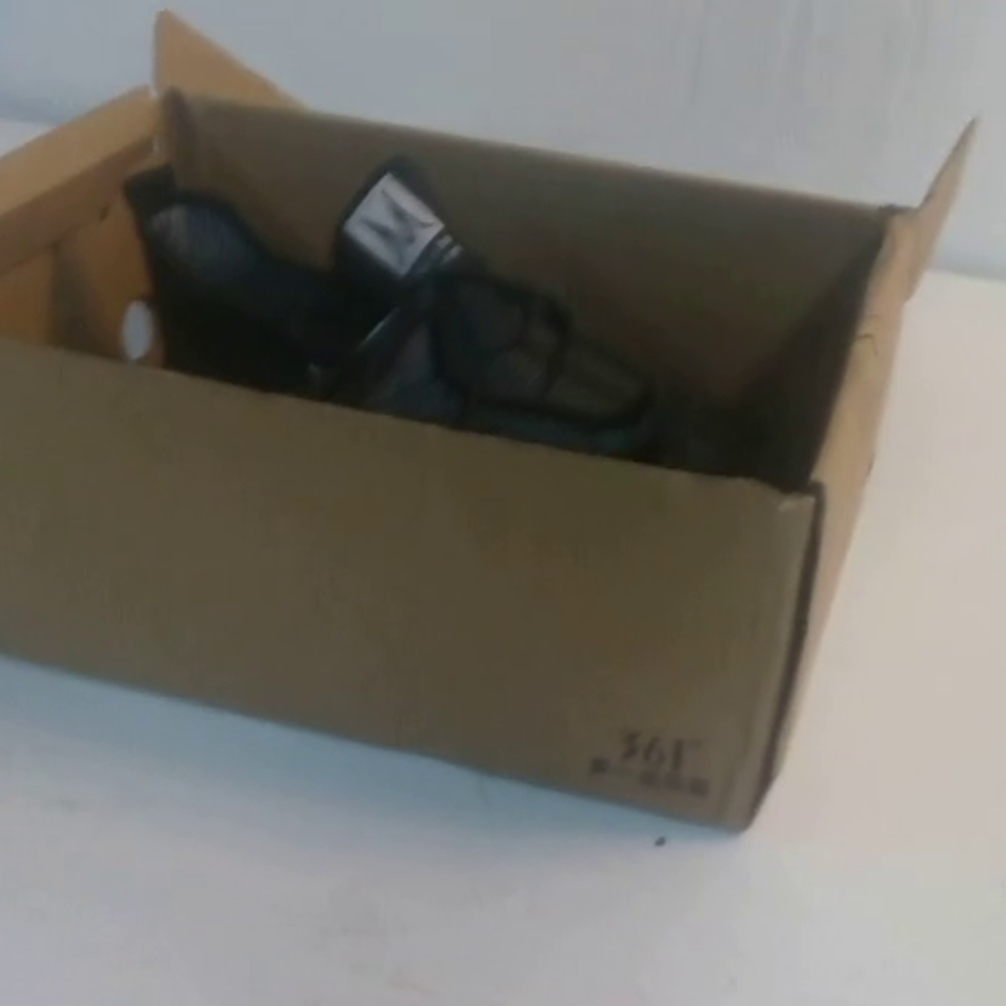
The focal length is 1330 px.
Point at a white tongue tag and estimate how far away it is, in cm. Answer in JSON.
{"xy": [394, 223], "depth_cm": 48.7}
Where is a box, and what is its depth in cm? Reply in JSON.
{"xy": [580, 622], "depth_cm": 38.4}
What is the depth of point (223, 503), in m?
0.393
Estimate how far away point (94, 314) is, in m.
0.536
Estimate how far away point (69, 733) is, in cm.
43.1
